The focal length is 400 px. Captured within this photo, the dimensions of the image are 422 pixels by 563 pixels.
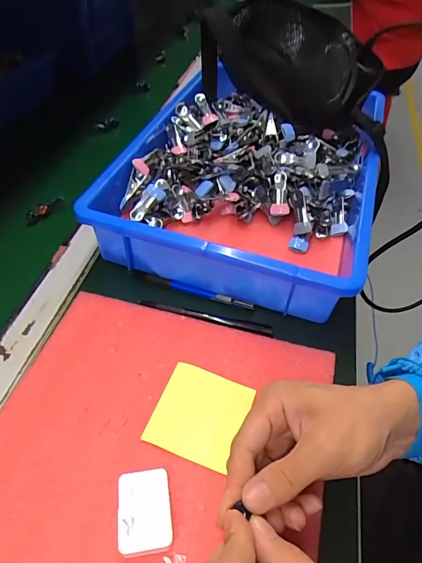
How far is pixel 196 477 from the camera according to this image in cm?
30.4

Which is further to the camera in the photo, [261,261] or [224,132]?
[224,132]

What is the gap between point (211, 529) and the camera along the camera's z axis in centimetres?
28.3

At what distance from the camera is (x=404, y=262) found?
6.575ft

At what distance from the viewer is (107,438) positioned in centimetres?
31.9

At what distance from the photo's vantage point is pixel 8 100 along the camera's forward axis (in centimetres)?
61.7

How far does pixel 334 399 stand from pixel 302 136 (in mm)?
367

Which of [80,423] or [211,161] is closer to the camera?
[80,423]

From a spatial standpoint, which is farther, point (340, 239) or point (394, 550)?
point (340, 239)

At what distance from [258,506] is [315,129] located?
1.524ft

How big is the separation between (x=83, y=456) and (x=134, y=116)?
76.0 centimetres

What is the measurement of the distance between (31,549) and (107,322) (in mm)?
189

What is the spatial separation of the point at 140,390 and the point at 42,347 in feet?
0.352

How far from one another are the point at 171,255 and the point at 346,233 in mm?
210

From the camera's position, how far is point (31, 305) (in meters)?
0.409

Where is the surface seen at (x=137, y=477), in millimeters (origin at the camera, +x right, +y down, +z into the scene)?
(-54, 143, 289)

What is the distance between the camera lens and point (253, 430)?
26.3 centimetres

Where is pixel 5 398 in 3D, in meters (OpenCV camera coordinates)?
(-0.178, 0.102, 0.344)

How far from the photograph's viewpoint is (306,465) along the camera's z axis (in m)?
0.240

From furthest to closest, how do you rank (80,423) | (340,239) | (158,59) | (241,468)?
(158,59)
(340,239)
(80,423)
(241,468)

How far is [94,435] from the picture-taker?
1.051ft

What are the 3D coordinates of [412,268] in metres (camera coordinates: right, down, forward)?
(1.035, -0.064, 2.030)

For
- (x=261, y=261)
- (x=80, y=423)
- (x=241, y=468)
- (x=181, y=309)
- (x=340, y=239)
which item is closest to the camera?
(x=241, y=468)
